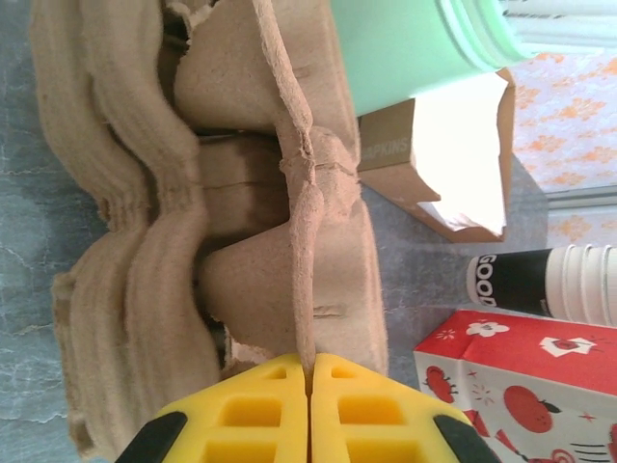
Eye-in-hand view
Operator: Q: distance between the spot at x=523, y=55 and the spot at x=381, y=55?
A: 71 mm
B: 123 mm
Robot: A
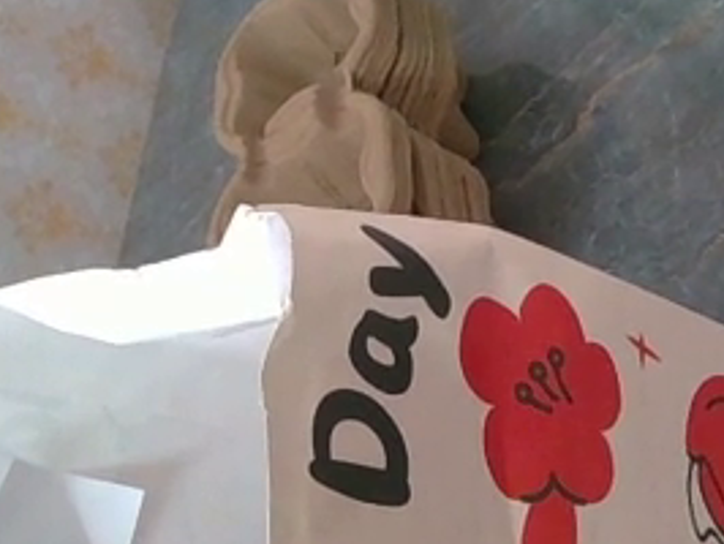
Operator: Q: distance between the spot at x=148, y=235 and the spot at x=496, y=9?
A: 350 mm
B: 165 mm
Robot: A
